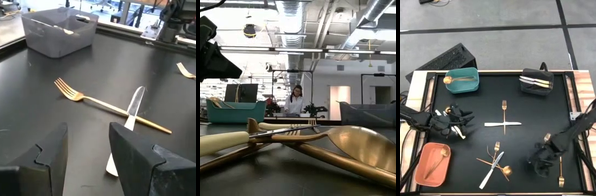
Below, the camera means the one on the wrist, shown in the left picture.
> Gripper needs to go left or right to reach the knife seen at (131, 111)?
Right.
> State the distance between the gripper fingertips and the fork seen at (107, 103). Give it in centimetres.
21.9 cm.
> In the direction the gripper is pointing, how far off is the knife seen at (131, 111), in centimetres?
19.0 cm.
